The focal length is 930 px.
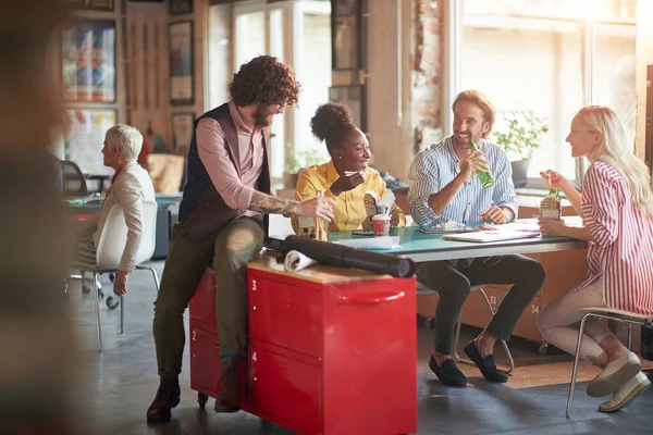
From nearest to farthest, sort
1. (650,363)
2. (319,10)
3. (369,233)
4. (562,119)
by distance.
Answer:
(369,233)
(650,363)
(562,119)
(319,10)

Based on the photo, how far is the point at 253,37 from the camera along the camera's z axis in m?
10.5

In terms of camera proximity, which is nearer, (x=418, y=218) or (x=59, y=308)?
(x=59, y=308)

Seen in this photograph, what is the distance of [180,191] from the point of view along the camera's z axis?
33.8 feet

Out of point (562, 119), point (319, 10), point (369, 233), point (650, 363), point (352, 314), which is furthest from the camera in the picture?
point (319, 10)

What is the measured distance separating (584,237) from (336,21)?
5.00 meters

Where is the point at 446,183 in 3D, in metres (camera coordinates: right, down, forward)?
(0.57, -0.16, 4.39)

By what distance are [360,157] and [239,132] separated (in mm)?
685

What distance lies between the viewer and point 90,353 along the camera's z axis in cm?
39

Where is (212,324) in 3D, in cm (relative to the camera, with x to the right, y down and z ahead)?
(-46, 43, 374)

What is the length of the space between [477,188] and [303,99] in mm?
5601

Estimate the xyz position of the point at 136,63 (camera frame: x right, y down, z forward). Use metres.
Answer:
(-2.32, -1.88, 11.30)

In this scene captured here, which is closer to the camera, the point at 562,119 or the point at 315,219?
the point at 315,219

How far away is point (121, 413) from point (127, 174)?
1.62 metres

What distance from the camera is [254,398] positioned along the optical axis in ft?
11.5

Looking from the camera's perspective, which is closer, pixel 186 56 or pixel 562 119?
pixel 562 119

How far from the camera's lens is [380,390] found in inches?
126

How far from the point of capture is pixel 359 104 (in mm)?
8117

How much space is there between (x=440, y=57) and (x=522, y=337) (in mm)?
3024

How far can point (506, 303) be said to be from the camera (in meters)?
4.30

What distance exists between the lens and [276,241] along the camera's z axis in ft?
12.0

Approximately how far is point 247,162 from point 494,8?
4097mm

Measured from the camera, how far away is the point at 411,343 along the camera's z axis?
10.7ft
